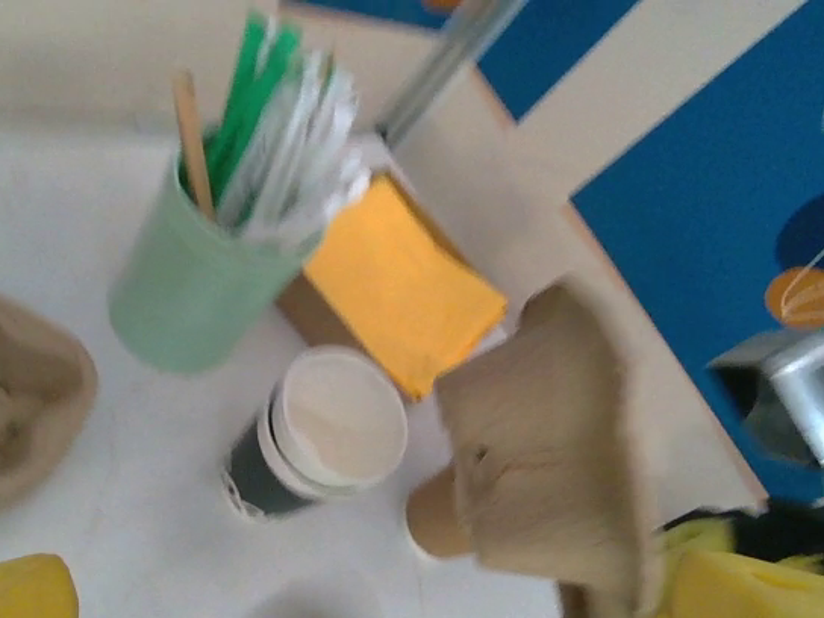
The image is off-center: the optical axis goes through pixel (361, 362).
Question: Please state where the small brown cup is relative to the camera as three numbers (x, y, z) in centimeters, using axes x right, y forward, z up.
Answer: (5.8, 46.3, -12.0)

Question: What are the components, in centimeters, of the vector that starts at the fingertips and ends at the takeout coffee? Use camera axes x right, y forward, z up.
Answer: (-2.2, 25.2, -0.7)

